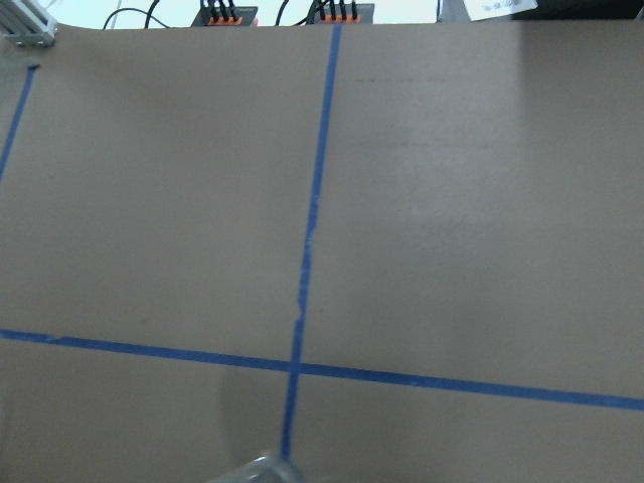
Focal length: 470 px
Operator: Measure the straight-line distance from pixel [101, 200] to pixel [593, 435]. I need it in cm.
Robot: approx 54.9 cm
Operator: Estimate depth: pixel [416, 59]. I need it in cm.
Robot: Estimated at 52.6 cm.
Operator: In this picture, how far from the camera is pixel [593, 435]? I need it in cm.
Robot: 39.7 cm, roughly.
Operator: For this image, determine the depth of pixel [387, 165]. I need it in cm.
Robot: Maybe 49.6 cm.
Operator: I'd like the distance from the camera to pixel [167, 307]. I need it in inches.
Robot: Depth: 19.2 in.
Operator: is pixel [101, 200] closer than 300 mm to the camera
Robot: no
